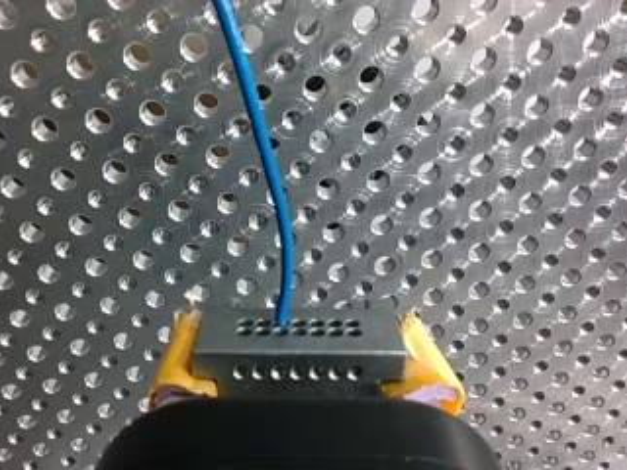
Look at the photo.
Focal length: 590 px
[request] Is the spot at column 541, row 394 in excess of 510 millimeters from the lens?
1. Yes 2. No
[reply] 2.
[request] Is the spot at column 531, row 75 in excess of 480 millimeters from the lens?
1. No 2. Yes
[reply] 1.
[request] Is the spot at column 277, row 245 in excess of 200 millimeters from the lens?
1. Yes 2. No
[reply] 1.
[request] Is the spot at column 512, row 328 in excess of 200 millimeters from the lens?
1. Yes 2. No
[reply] 1.
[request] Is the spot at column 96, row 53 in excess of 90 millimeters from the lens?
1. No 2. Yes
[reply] 2.
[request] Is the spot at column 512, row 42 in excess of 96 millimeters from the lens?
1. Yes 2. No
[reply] 1.
